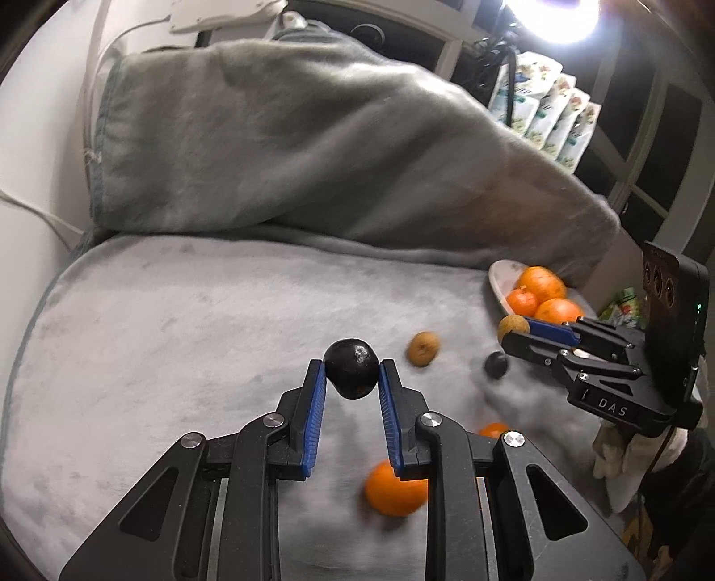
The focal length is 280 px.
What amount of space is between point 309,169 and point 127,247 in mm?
198

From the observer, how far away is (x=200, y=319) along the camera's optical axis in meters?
0.184

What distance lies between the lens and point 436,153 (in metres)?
0.244

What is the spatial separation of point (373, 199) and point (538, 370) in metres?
0.261

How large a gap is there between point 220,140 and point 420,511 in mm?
317

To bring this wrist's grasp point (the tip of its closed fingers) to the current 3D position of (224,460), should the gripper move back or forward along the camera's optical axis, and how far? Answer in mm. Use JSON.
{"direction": "back", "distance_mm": 70}

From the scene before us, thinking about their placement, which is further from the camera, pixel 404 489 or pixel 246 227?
pixel 246 227

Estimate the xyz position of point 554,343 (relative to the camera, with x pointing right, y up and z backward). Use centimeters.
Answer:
(14.1, -3.3, -15.2)

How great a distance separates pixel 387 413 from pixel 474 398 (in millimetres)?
152

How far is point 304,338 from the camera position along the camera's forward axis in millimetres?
202

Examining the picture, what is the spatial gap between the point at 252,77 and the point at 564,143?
63.7 centimetres

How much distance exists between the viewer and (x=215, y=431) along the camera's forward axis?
0.133 m

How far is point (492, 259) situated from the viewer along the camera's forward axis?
1.199 ft

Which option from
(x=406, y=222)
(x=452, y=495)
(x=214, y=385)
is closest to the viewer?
(x=452, y=495)

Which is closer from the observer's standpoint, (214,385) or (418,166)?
(214,385)

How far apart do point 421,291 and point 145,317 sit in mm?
259

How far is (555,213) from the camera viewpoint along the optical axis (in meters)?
0.313

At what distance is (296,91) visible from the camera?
0.171 meters

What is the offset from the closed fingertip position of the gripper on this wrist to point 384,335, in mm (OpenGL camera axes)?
(27, 2, -96)

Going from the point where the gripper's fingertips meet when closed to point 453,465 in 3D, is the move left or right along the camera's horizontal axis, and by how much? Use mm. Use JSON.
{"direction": "right", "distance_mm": 26}

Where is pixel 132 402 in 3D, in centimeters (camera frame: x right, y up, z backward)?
(-13.9, -6.7, -12.2)

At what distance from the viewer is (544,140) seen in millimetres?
388

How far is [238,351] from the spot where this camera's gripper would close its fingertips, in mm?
91

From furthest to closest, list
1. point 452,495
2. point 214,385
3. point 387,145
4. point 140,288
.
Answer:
point 387,145 → point 140,288 → point 214,385 → point 452,495

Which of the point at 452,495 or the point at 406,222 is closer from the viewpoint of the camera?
the point at 452,495

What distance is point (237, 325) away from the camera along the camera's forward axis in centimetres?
19.2

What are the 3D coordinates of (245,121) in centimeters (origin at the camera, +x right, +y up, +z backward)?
(-9.1, 14.9, -18.7)
